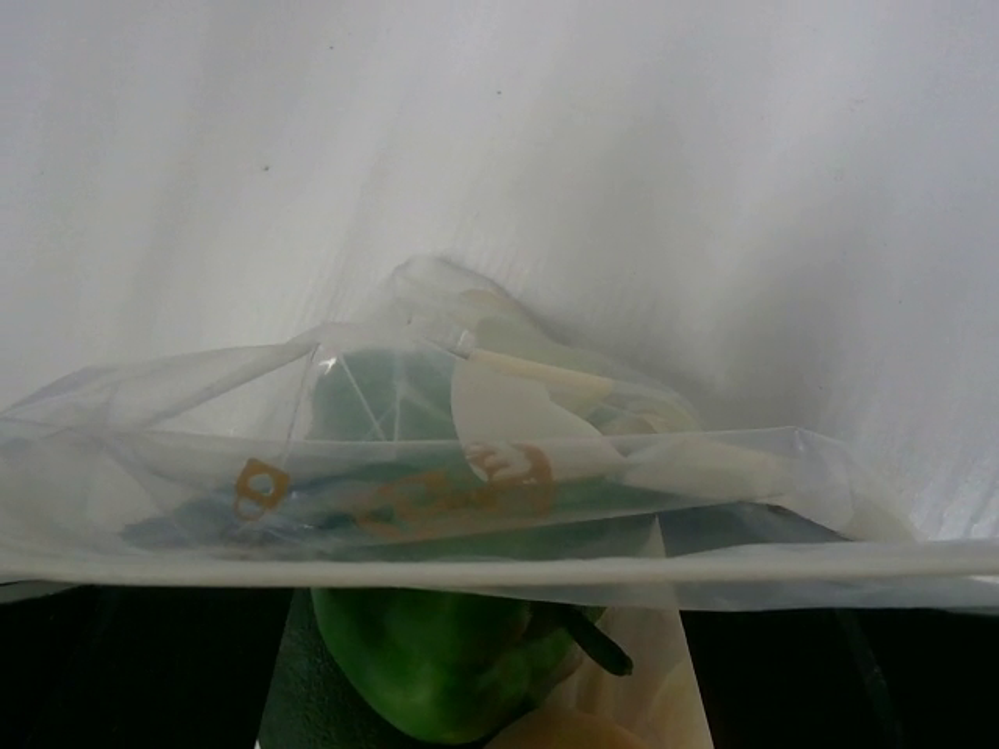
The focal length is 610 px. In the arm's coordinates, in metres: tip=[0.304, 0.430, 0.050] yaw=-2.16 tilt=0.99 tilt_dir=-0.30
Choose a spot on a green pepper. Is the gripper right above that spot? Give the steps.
Green pepper: pixel (448, 667)
Going straight down, the gripper lands at: (519, 457)
Offset right in the image ≈ 0.009 m (measured in the arm's xy plane; from this camera angle, the point appears left of the landing spot)
Offset up in the image ≈ -0.035 m
Image right, in the arm's axes = (cos(yaw), sin(yaw)) = (cos(-2.16), sin(-2.16)) = (-0.556, -0.831)
Image up, in the arm's axes = (-sin(yaw), cos(yaw)) = (0.831, -0.556)
Move = offset right × image right + offset up × image up = 0.009 × (-0.556, -0.831) + (-0.035) × (0.831, -0.556) = (-0.034, 0.012) m
Goal = tip + move = (0.304, 0.430) + (-0.034, 0.012) = (0.270, 0.442) m
Length of the move = √((-0.034)² + 0.012²) = 0.036 m
Lined up (within 0.02 m)? 0.036 ≥ 0.02, so no
